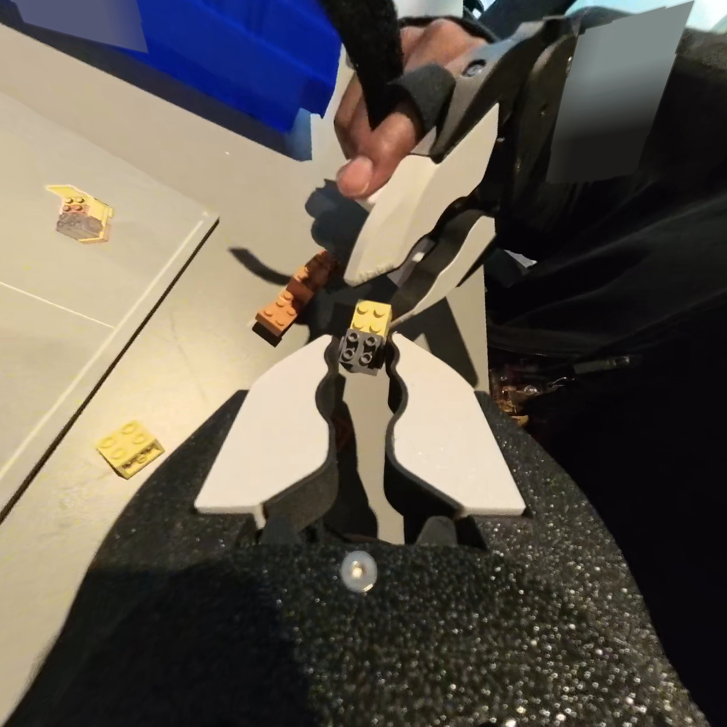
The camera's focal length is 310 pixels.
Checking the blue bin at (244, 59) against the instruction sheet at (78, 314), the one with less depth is the instruction sheet.
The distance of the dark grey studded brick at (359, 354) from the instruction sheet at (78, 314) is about 12.3cm.
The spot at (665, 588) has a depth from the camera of 16.1cm.
